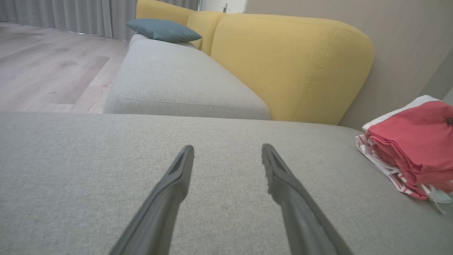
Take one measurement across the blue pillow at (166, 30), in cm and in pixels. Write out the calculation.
Real size ≈ 65.7 cm
Edges: (125, 23), (201, 37)
Size in the image = √((201 - 125)² + (37 - 23)²) = 77 px
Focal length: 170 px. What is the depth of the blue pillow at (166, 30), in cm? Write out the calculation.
Distance = focal length · real size / size in the image = 170 · 65.7 / 77 = 145.1 cm
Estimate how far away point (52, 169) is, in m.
0.18
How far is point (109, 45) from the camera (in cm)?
236.4
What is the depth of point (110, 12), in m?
2.66
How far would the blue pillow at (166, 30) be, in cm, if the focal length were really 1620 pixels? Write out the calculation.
Distance = focal length · real size / size in the image = 1620 · 65.7 / 77 = 1382.3 cm
